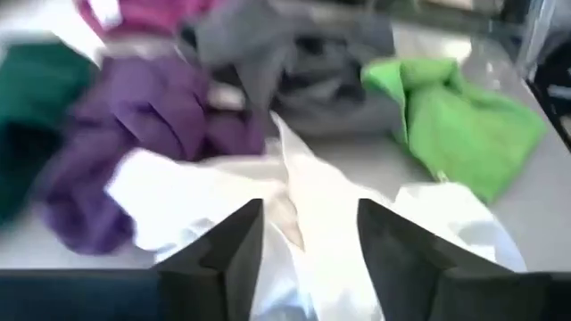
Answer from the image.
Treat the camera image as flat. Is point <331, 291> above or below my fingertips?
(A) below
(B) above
(A) below
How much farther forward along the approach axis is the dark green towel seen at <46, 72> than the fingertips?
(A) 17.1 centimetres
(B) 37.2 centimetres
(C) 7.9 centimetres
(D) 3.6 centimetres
(A) 17.1 centimetres
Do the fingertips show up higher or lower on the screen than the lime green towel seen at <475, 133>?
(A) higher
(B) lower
(B) lower
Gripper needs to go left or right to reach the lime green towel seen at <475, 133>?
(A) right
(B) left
(A) right
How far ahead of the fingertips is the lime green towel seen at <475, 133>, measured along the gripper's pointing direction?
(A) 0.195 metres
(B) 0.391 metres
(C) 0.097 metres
(A) 0.195 metres
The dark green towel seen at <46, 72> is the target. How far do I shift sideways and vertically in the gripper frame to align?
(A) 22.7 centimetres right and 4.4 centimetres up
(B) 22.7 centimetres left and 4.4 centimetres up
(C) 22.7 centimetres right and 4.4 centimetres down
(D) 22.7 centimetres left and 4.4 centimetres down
(B) 22.7 centimetres left and 4.4 centimetres up
